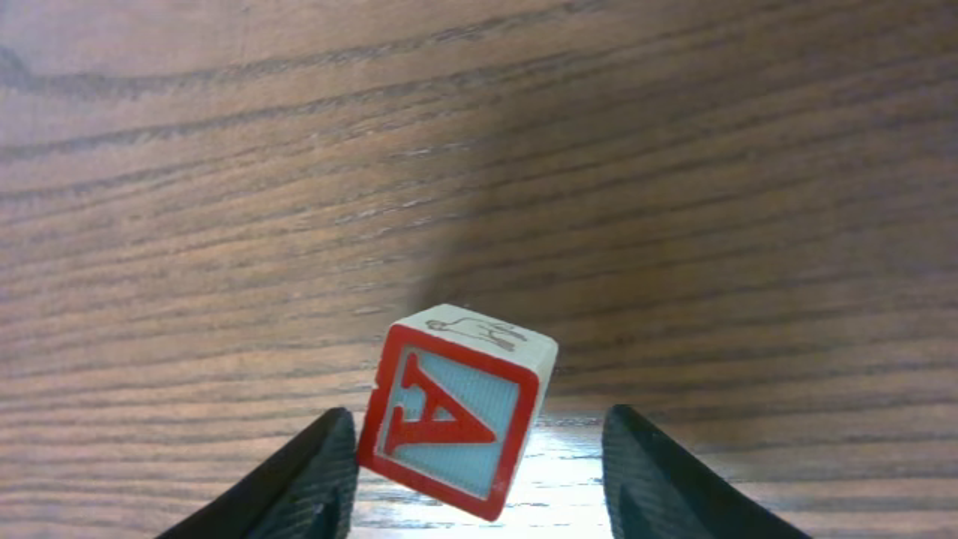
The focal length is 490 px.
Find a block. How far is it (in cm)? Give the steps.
Pixel: (464, 373)
Endpoints: (375, 375), (527, 431)
Size in pixels = sqrt((527 - 375)^2 + (431 - 375)^2) = 162 px
Actual size: about 2.9 cm
Distance from the camera = focal length * actual size / size in pixels = 490 * 2.9 / 162 = 8.8 cm
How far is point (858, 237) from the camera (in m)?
0.097
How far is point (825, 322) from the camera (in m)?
0.099
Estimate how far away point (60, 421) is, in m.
0.156
